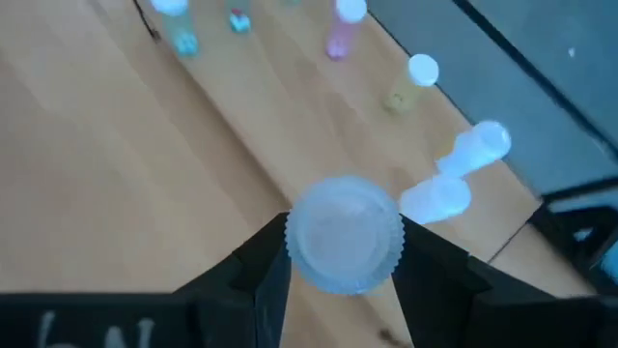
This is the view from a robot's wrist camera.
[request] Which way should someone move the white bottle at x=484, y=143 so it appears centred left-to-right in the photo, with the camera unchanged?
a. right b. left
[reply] b
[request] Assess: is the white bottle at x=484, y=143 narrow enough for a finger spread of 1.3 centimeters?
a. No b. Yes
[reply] a
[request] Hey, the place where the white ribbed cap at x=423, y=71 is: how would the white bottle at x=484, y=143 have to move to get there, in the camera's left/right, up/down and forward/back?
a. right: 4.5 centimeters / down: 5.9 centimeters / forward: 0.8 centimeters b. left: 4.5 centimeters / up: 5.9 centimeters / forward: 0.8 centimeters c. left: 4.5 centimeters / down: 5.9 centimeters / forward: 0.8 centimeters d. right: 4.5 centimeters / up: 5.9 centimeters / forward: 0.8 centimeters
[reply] b
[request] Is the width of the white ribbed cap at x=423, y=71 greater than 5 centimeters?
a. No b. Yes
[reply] a
